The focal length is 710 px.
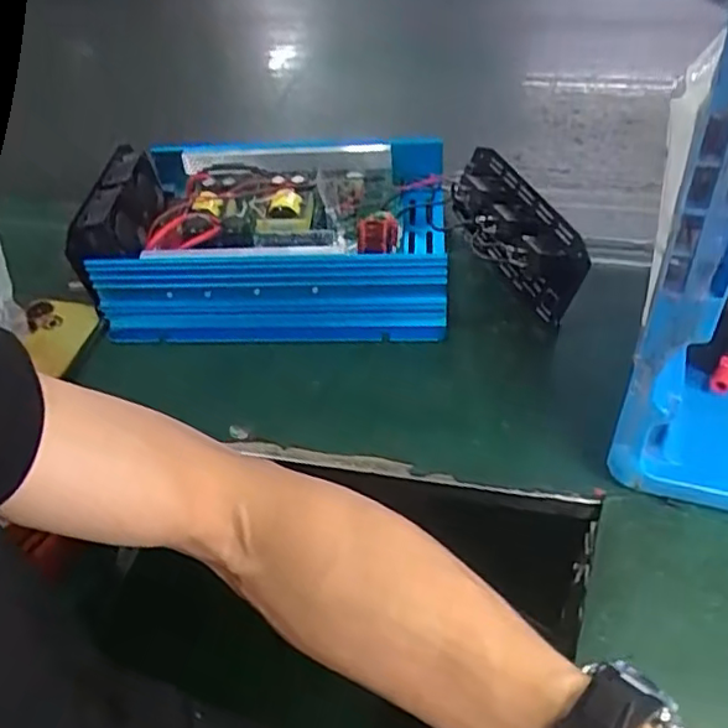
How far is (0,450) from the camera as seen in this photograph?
292 mm

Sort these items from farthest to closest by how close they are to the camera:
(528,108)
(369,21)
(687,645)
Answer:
(369,21)
(528,108)
(687,645)

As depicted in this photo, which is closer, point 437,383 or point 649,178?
point 437,383

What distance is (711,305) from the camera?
0.361 metres

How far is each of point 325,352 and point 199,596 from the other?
21.8 centimetres

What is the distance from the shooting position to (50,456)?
312mm

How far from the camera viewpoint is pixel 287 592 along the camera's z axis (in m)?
0.366

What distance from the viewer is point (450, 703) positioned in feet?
1.059

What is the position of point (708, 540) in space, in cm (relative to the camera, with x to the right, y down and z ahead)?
(21.2, 10.8, 43.7)

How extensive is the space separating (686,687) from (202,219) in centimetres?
48.9

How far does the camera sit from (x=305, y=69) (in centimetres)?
144.0

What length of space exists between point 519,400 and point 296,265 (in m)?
0.203

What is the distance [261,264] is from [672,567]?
36.3 centimetres

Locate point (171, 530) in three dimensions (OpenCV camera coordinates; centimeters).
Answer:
(-9.8, 8.4, 36.1)

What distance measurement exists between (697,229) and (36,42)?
1.955 metres

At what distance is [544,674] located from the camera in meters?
0.302

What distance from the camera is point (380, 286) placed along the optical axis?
0.570 metres

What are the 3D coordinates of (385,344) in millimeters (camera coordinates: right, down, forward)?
(18, -16, 590)

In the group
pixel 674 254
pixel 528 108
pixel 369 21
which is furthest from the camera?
pixel 369 21

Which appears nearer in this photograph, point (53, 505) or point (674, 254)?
point (53, 505)

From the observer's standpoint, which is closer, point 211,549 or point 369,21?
point 211,549

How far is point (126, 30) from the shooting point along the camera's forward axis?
5.724 feet

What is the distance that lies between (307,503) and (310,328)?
0.843ft
